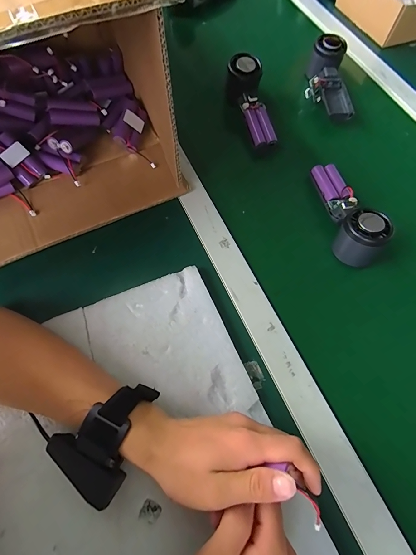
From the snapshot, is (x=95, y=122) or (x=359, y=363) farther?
(x=359, y=363)

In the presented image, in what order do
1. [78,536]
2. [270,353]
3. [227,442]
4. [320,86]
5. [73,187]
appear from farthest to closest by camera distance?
[320,86] → [73,187] → [270,353] → [78,536] → [227,442]

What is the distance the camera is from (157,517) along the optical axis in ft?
0.88

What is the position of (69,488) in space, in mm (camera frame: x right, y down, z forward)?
(-124, 189, 267)

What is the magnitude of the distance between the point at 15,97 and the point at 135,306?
1.041ft

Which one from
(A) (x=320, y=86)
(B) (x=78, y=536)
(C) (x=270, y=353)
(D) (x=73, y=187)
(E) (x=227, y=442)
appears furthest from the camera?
(A) (x=320, y=86)

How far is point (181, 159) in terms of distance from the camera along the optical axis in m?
0.43

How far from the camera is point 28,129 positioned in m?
0.41

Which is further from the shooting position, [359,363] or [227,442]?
[359,363]

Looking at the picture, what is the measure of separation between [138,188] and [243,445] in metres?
0.34

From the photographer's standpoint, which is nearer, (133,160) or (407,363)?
(133,160)

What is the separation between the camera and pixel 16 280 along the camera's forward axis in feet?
1.21

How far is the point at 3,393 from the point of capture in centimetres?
25.9

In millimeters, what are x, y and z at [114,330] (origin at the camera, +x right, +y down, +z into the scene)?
(-104, 59, 329)

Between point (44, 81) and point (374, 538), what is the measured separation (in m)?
0.65

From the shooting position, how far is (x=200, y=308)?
1.129 ft

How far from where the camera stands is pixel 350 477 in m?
0.29

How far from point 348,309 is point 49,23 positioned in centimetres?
60.9

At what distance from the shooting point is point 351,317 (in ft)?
1.95

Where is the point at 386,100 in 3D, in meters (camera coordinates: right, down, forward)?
(0.312, -0.309, 0.520)

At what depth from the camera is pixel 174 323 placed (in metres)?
0.33

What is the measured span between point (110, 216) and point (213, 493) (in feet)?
1.07

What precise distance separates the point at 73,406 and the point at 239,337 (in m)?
0.18
